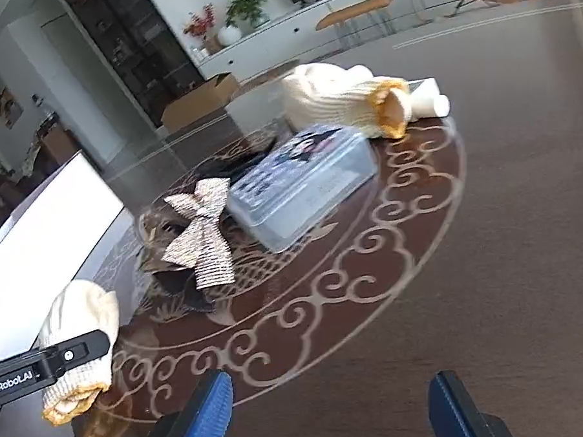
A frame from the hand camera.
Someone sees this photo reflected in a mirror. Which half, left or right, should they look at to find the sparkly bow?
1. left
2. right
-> 2
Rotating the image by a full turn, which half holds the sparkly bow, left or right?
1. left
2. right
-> 1
